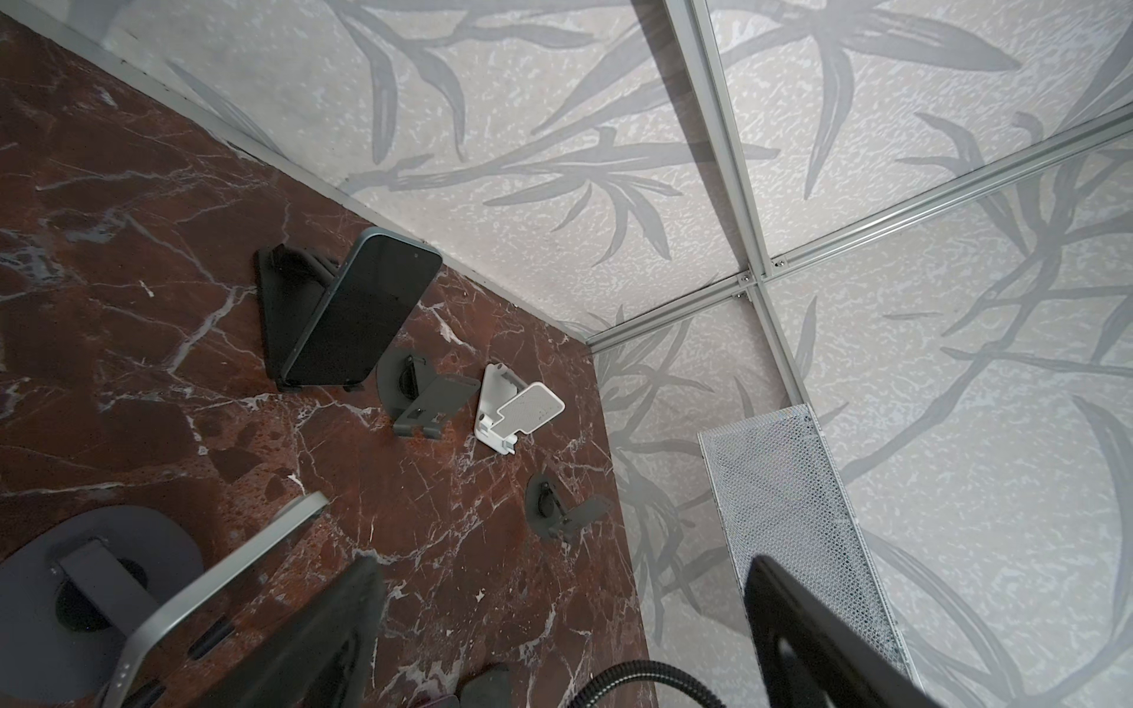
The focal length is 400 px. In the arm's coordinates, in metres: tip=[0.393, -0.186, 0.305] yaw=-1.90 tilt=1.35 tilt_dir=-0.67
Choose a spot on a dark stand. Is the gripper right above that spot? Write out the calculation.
Dark stand: pixel (422, 396)
Where the gripper would land: (121, 661)
Error right in the picture ≈ 0.107 m
Error up in the picture ≈ 0.203 m
Picture right, in the arm's axes = (cos(yaw), sin(yaw)) = (cos(-1.90), sin(-1.90)) = (-0.323, -0.946)
Picture up, in the arm's axes = (-sin(yaw), cos(yaw)) = (0.946, -0.323)
Move = error right × picture right + error up × picture up = 0.107 × (-0.323, -0.946) + 0.203 × (0.946, -0.323) = (0.157, -0.167) m
Goal = tip + move = (0.393, -0.186) + (0.157, -0.167) = (0.550, -0.353) m
Distance to move = √(0.157² + (-0.167)²) = 0.229 m
Lined up (within 0.02 m)? 0.229 ≥ 0.02, so no
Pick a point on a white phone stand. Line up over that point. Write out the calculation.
White phone stand: pixel (517, 406)
Where the gripper would land: (121, 661)
Error right in the picture ≈ 0.232 m
Error up in the picture ≈ 0.253 m
Picture right, in the arm's axes = (cos(yaw), sin(yaw)) = (cos(-1.90), sin(-1.90)) = (-0.323, -0.946)
Picture up, in the arm's axes = (-sin(yaw), cos(yaw)) = (0.946, -0.323)
Move = error right × picture right + error up × picture up = 0.232 × (-0.323, -0.946) + 0.253 × (0.946, -0.323) = (0.164, -0.301) m
Goal = tip + move = (0.393, -0.186) + (0.164, -0.301) = (0.557, -0.487) m
Distance to move = √(0.164² + (-0.301)²) = 0.343 m
Lined up before the move (within 0.02 m)? 0.343 ≥ 0.02, so no
